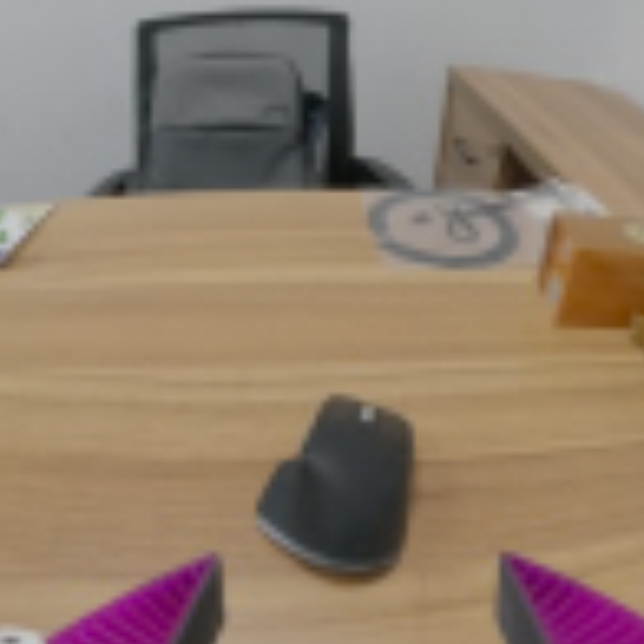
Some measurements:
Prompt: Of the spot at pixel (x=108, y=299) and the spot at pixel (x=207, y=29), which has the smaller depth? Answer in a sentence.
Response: The spot at pixel (x=108, y=299) sits closer.

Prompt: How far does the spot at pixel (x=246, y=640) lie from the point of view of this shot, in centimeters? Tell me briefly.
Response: Estimated at 25.3 centimeters.

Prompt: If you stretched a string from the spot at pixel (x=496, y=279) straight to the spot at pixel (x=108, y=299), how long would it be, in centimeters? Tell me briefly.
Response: roughly 35.1 centimeters

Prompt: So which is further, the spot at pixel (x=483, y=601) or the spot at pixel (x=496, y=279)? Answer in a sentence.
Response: I'd go with the spot at pixel (x=496, y=279).

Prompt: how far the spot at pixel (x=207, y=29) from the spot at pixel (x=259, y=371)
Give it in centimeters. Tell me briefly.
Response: Looks like 88.5 centimeters.

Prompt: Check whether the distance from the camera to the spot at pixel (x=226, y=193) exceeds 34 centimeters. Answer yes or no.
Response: Yes.

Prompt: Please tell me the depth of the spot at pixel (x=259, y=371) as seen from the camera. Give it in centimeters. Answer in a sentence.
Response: The camera is 41.2 centimeters from the spot at pixel (x=259, y=371).

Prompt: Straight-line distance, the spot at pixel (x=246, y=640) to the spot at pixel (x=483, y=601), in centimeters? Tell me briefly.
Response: ~12.6 centimeters

